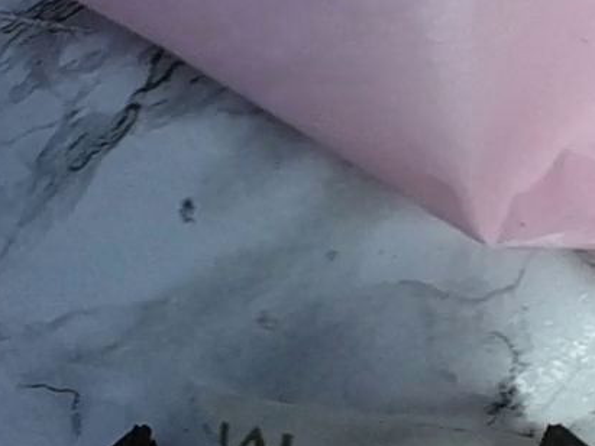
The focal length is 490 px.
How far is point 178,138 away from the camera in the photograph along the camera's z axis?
100 mm

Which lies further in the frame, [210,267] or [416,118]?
[210,267]

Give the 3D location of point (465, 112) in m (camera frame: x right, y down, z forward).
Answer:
(0.024, -0.016, 0.066)

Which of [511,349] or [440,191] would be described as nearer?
[440,191]

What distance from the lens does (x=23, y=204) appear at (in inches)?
4.02

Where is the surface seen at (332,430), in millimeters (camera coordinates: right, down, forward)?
(7, 45, 99)

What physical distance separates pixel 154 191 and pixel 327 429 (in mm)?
63

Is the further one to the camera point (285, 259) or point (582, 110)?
point (285, 259)

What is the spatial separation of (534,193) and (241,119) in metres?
0.06

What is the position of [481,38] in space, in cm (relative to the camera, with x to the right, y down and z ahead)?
(2.5, -2.6, 6.1)

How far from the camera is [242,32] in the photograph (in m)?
0.07

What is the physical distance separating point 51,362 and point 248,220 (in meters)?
0.06

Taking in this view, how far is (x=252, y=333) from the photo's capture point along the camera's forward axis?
3.93 inches

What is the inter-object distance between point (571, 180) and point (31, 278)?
0.380 feet

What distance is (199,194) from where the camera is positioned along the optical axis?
0.10 meters

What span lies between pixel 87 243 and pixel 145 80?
38mm

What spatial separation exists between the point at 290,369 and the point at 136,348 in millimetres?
34

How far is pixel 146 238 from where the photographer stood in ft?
0.33

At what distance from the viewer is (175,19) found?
7.2cm

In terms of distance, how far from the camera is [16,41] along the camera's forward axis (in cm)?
10.2

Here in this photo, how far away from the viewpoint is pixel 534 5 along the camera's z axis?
0.06 m
